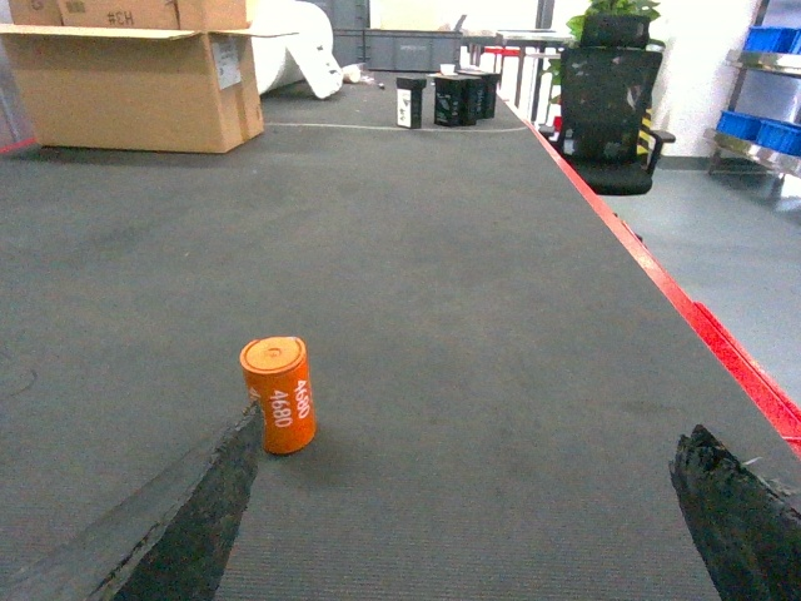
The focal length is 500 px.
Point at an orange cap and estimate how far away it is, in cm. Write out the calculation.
Position in the image: (278, 396)
Opposite edges: (270, 336), (287, 453)
Size in pixels = √((287 - 270)² + (453 - 336)²) = 118 px
Real size ≈ 8.8 cm
Distance from the camera = focal length × real size / size in pixels = 500 × 8.8 / 118 = 37.3 cm
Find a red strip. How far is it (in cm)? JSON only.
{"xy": [739, 368], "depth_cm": 48.5}
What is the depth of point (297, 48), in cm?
175.6
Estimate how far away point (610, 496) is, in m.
0.349
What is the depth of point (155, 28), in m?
1.031
